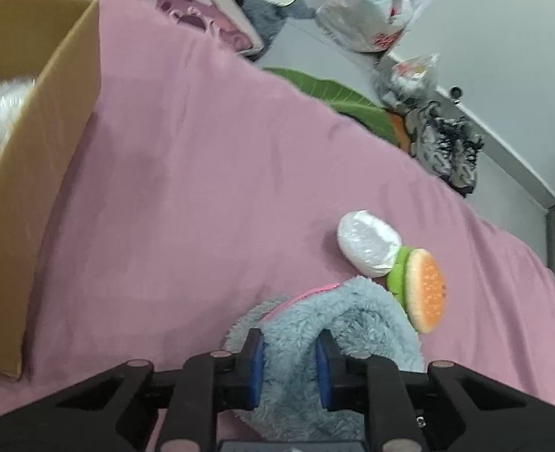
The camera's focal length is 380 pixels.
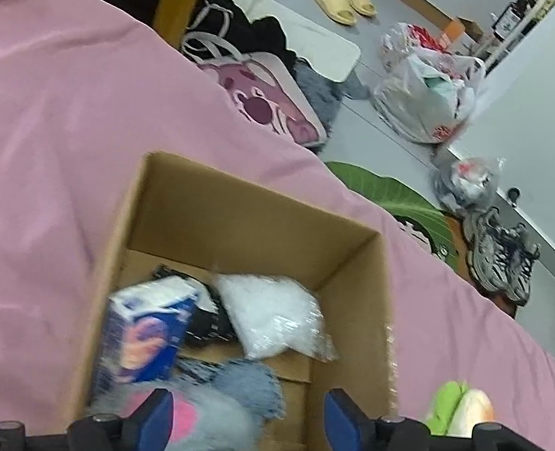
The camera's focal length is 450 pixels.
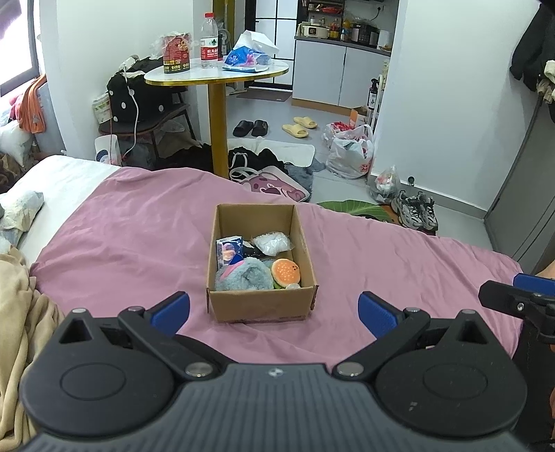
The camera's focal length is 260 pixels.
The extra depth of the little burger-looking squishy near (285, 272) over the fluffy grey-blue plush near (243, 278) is 6.1 cm.
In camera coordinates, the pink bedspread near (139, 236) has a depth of 52.4 cm.
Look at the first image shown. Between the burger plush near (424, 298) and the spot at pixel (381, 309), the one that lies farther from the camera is the burger plush near (424, 298).
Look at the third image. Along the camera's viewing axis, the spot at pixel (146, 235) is 52.8 cm out.
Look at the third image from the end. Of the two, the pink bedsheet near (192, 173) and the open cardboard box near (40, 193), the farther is the pink bedsheet.
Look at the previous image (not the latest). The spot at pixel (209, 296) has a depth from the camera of 28.1 cm.
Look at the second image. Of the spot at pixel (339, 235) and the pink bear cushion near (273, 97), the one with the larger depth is the pink bear cushion near (273, 97).
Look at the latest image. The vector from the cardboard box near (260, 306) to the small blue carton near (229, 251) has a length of 11.4 cm.
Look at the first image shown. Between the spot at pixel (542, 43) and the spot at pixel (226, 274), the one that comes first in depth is the spot at pixel (226, 274).
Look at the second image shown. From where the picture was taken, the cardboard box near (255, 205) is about 26.0 cm away.
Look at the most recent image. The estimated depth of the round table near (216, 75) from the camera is 67.7 cm.
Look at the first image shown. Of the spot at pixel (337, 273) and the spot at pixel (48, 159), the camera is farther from the spot at pixel (337, 273).
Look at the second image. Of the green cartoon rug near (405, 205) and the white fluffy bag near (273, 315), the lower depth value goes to the white fluffy bag.
